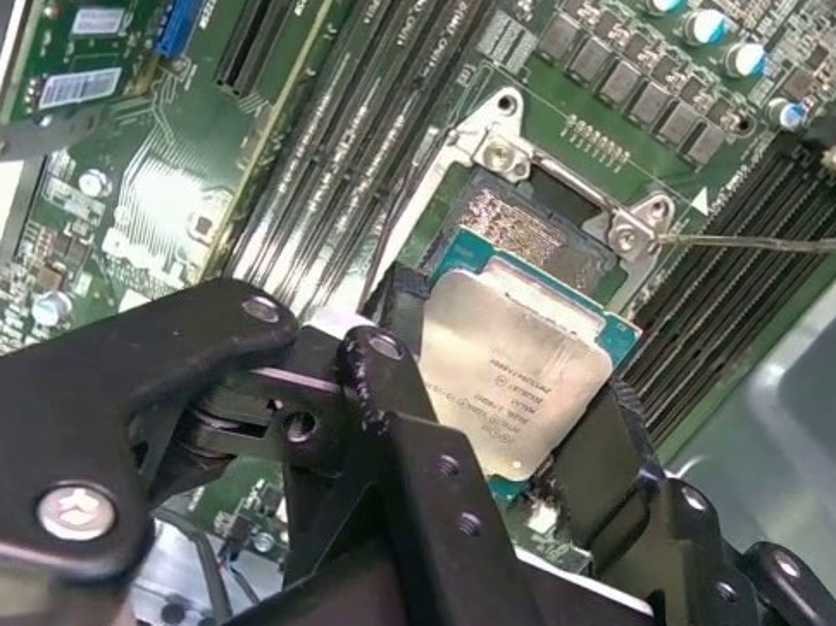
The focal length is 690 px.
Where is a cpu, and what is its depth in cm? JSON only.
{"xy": [516, 369], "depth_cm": 14.6}
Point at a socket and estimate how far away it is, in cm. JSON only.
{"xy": [530, 218], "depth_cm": 20.6}
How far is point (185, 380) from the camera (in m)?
0.087
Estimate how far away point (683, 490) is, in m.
0.125
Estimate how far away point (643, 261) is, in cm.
21.5
